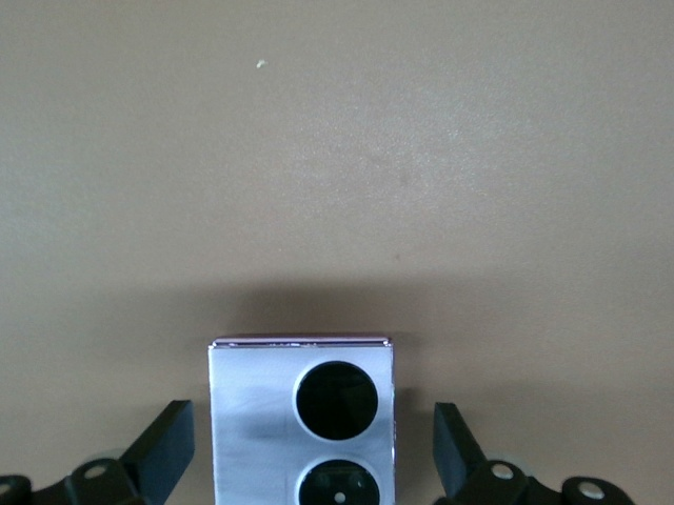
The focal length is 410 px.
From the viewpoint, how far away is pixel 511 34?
6.48 inches

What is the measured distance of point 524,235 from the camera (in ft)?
0.553

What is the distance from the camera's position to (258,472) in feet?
0.537

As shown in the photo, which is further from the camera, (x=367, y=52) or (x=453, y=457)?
(x=367, y=52)

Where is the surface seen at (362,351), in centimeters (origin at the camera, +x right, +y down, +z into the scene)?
(0.9, 3.7, 16.0)

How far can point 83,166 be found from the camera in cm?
17.4

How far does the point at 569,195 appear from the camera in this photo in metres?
0.167

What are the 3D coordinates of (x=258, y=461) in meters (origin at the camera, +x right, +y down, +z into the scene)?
(-0.033, 0.082, 0.163)

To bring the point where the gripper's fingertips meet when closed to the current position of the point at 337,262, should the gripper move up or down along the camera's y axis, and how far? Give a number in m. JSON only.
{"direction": "up", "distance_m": 0.060}

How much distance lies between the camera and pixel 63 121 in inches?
6.83

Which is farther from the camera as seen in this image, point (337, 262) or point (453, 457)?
point (337, 262)

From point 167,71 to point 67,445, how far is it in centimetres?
17.1

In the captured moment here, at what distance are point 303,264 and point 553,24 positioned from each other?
14.1 cm

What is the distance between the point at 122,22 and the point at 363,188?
12.3cm

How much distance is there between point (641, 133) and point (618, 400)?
0.365 ft

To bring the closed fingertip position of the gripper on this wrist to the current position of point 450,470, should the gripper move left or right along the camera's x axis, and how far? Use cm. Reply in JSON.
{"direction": "right", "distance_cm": 4.4}

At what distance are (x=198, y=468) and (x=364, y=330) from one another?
9.8 centimetres

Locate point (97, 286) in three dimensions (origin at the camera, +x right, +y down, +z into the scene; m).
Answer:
(-0.106, 0.013, 0.177)

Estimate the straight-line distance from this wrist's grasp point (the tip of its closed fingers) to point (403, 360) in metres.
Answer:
0.043

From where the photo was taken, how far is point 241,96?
0.559ft

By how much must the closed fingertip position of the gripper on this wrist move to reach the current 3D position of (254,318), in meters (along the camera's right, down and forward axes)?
(-0.027, -0.036, 0.012)

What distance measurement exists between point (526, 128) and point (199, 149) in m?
0.136

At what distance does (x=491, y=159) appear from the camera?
168 mm

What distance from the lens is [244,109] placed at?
0.171m
